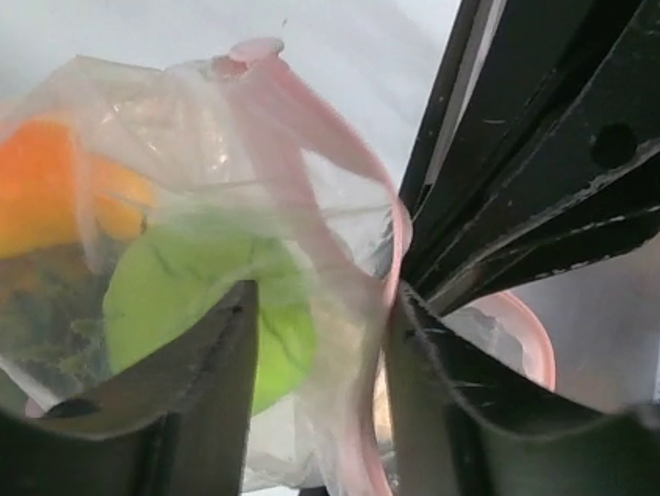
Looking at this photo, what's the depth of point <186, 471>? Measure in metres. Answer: It's about 0.072 m away.
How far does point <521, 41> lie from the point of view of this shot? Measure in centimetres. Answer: About 12.5 cm.
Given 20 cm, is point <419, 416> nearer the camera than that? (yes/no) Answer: Yes.
